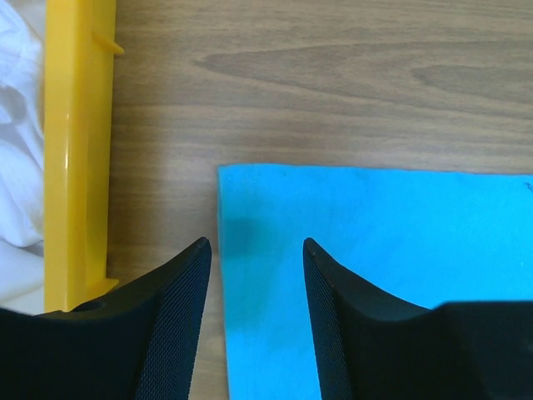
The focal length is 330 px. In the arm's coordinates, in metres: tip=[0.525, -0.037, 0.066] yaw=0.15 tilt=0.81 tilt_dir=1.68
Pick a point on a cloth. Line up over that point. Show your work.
Cloth: pixel (435, 237)
Spot straight below the gripper: (255, 231)
Error right in the picture ≈ 0.108 m
Error up in the picture ≈ -0.006 m
Picture right, in the arm's axes = (cos(yaw), sin(yaw)) = (cos(0.15), sin(0.15)) = (0.989, 0.149)
Picture up, in the arm's axes = (-sin(yaw), cos(yaw)) = (-0.149, 0.989)
Move = error right × picture right + error up × picture up = 0.108 × (0.989, 0.149) + (-0.006) × (-0.149, 0.989) = (0.108, 0.010) m
Goal = tip + move = (0.525, -0.037) + (0.108, 0.010) = (0.633, -0.027) m
Length of the move = √(0.108² + 0.010²) = 0.108 m
Lined up to begin with (within 0.02 m)? 0.108 ≥ 0.02, so no
